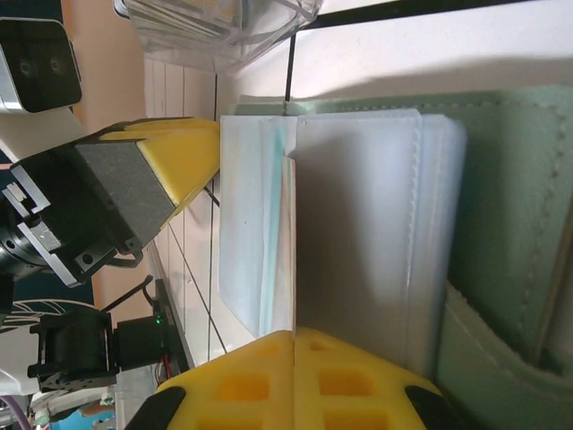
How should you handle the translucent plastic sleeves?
Pinch them gently by the edge and turn them slowly so they don't crease or tear.
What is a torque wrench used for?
It tightens a bolt or nut to a set amount of turning force.
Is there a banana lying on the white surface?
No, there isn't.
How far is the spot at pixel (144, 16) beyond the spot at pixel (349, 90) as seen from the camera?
It's 1.1 inches farther away.
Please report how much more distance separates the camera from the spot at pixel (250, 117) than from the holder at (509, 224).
My estimate is 3.1 inches.
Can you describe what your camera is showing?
Yellow gripper fingers are in front of an open green wallet-like case with translucent plastic sleeves, with a clear container and another robot arm nearby on a white surface.
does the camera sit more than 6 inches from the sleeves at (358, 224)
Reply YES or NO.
NO
